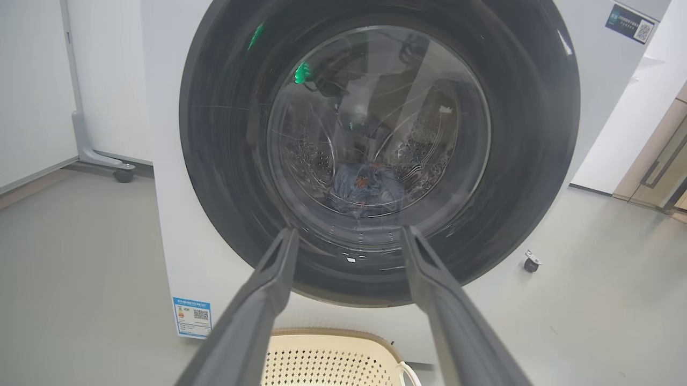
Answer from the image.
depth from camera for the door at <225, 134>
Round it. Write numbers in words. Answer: eleven inches
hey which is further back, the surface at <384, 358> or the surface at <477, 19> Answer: the surface at <384, 358>
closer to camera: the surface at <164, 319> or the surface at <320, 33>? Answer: the surface at <320, 33>
